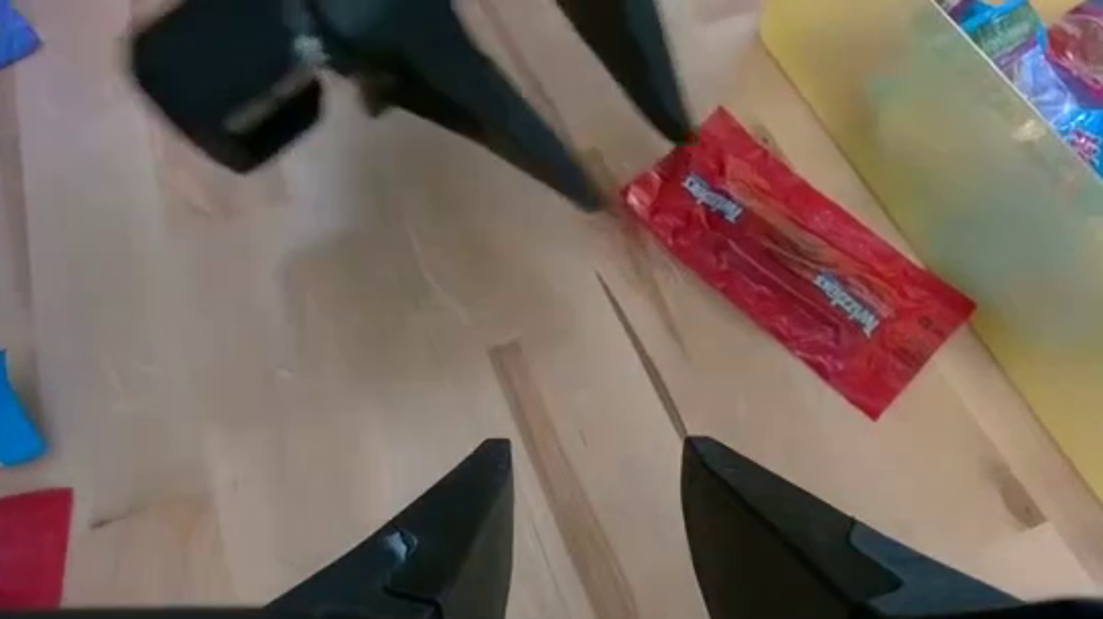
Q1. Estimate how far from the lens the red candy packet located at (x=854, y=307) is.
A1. Maybe 20.9 cm.

